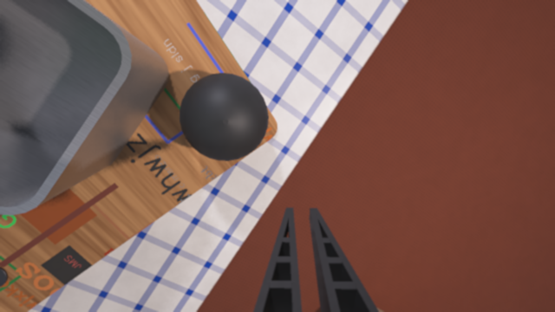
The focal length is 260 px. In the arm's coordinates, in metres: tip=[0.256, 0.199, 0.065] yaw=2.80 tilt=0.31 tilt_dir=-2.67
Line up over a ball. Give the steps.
Ball: at (224, 116)
Going straight down, the gripper lands at: (262, 156)
Error right in the image ~ -0.035 m
Error up in the image ~ 0.044 m
Image right, in the arm's axes = (cos(yaw), sin(yaw)) = (cos(2.80), sin(2.80)) = (-0.942, 0.335)
Image up, in the arm's axes = (-sin(yaw), cos(yaw)) = (-0.335, -0.942)
Move = error right * image right + error up * image up = -0.035 * (-0.942, 0.335) + 0.044 * (-0.335, -0.942) = (0.018, -0.053) m
Goal = tip + move = (0.256, 0.199) + (0.018, -0.053) = (0.274, 0.146) m
Length of the move = sqrt(0.018**2 + (-0.053)**2) = 0.056 m
Already lined up (within 0.02 m)? 0.056 >= 0.02, so no
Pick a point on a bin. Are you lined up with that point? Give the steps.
Bin: at (62, 94)
Going straight down, the gripper lands at: (262, 156)
Error right in the image ~ -0.157 m
Error up in the image ~ 0.058 m
Image right, in the arm's axes = (cos(yaw), sin(yaw)) = (cos(2.80), sin(2.80)) = (-0.942, 0.335)
Image up, in the arm's axes = (-sin(yaw), cos(yaw)) = (-0.335, -0.942)
Move = error right * image right + error up * image up = -0.157 * (-0.942, 0.335) + 0.058 * (-0.335, -0.942) = (0.128, -0.107) m
Goal = tip + move = (0.256, 0.199) + (0.128, -0.107) = (0.384, 0.092) m
Length of the move = sqrt(0.128**2 + (-0.107)**2) = 0.167 m
Lined up (within 0.02 m)? 0.167 >= 0.02, so no
